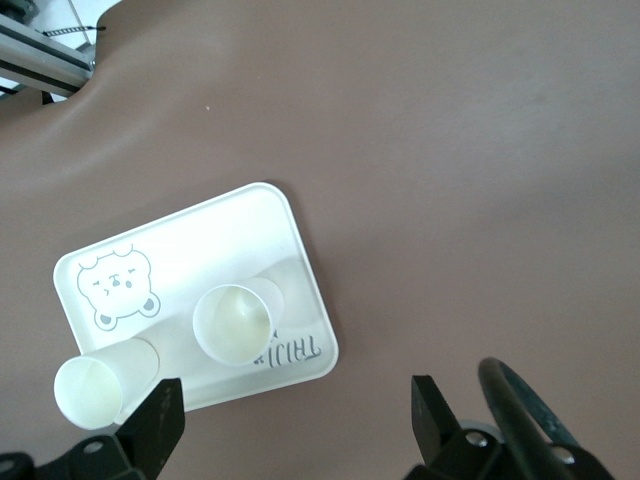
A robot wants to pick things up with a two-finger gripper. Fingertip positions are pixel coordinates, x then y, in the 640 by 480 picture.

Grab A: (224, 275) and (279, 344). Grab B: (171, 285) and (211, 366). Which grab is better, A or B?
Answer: A

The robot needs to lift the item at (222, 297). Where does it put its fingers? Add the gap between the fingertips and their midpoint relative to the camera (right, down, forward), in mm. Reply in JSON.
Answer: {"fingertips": [[231, 273], [282, 338]], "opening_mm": 90, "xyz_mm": [-72, 70, 422]}

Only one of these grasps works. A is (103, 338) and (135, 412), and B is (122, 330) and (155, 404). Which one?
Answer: A

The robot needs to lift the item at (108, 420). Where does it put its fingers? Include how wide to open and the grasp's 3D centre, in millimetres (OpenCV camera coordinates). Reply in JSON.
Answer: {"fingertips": [[80, 346], [125, 420]], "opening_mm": 88, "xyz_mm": [-226, 146, 395]}

